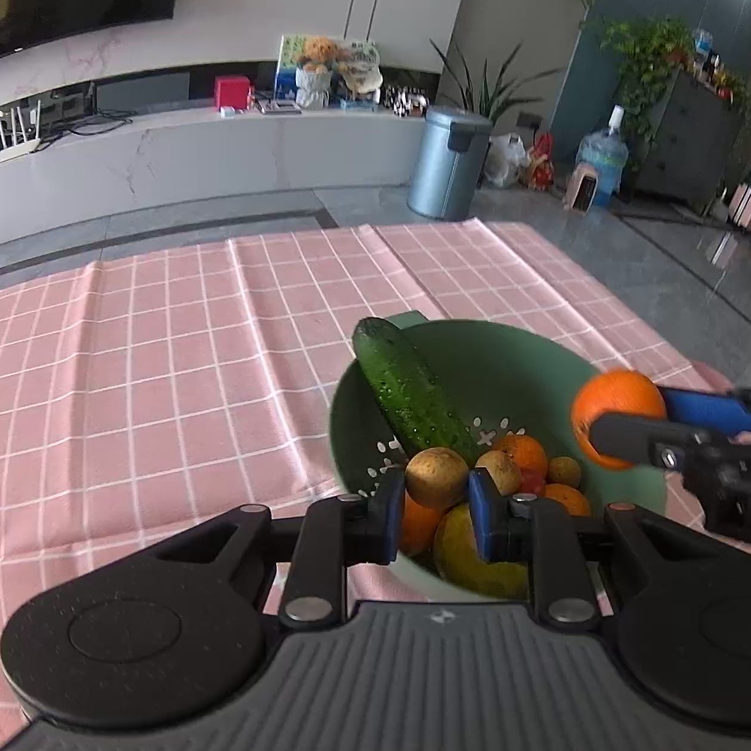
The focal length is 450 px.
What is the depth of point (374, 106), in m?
1.534
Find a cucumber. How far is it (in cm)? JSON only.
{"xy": [425, 419], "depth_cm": 23.6}
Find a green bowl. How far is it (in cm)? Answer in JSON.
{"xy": [508, 378], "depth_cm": 31.9}
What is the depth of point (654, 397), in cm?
16.1
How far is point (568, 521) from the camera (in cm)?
9.1
